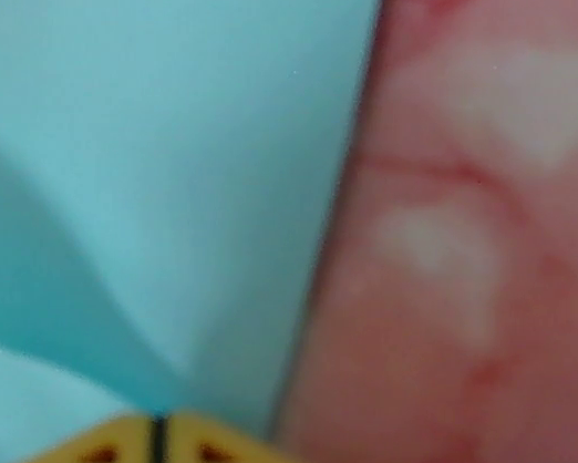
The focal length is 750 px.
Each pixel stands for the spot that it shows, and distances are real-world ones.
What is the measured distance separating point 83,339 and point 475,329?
0.061 metres

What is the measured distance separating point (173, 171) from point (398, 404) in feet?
0.132

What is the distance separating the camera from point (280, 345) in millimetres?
92

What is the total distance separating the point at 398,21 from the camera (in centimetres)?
7.5

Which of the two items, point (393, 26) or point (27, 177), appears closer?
point (393, 26)

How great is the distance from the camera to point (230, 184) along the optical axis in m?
0.088

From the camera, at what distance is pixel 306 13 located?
0.078 meters

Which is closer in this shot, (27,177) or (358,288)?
(358,288)

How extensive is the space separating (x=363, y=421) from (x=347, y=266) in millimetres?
20

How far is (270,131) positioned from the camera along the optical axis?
8.4 centimetres

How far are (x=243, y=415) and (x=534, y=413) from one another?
4.0 centimetres

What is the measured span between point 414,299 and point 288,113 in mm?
25

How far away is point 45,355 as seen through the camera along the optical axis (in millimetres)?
117

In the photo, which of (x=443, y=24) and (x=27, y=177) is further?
(x=27, y=177)

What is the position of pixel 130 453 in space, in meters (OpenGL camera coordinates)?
(-0.018, -0.027, -0.083)

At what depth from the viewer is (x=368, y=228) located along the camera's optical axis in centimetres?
8.4

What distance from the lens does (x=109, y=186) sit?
0.098 meters

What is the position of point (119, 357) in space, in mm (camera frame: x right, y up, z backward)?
(-24, -19, -106)

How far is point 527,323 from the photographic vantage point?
0.244 feet

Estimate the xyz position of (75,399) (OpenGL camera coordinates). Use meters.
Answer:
(-0.033, -0.028, -0.115)
